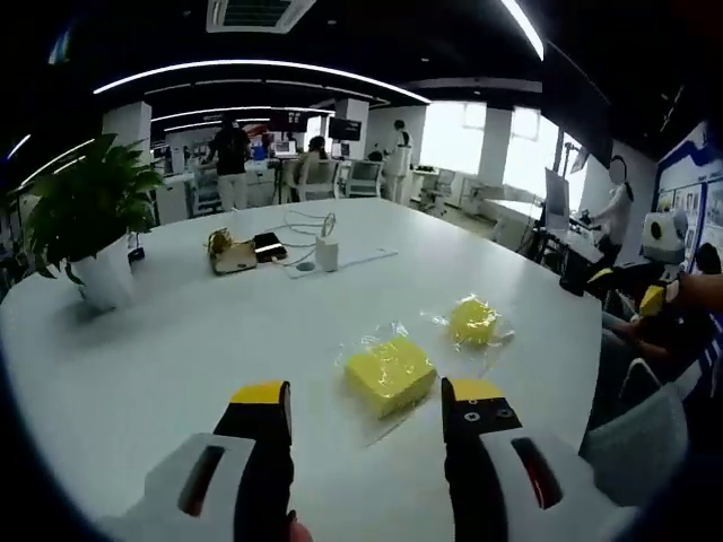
* **proximity winner the dark phone @ [269, 245] vs the small white charger @ [328, 251]:** the small white charger
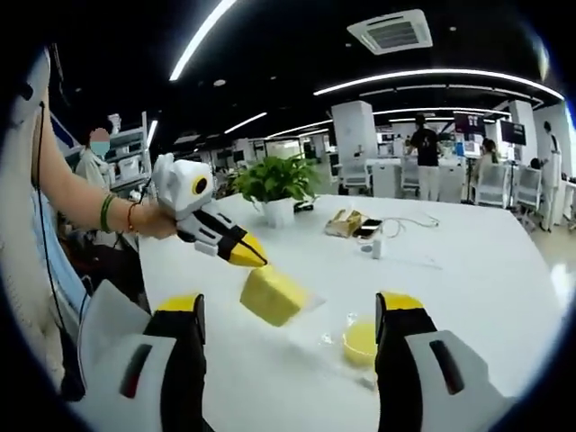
* **proximity winner the potted plant @ [275, 184] vs the surface at [165, 169]:** the surface at [165, 169]
